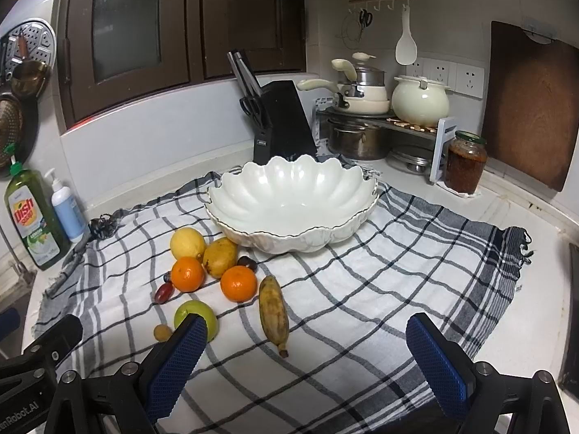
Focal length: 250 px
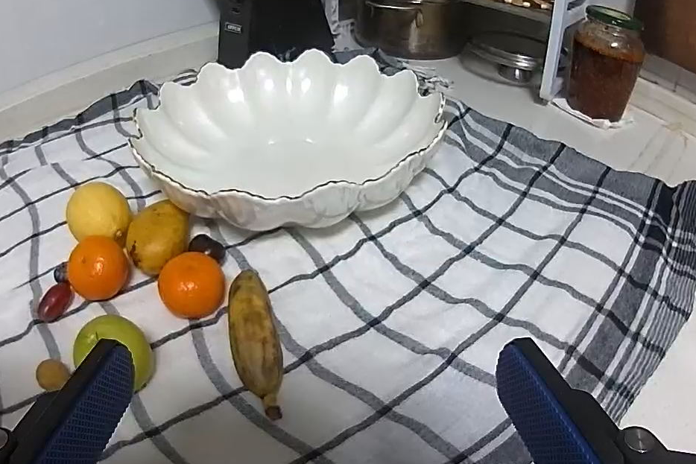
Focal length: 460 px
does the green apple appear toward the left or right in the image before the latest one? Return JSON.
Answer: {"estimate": "left"}
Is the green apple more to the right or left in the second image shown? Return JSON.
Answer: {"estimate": "left"}
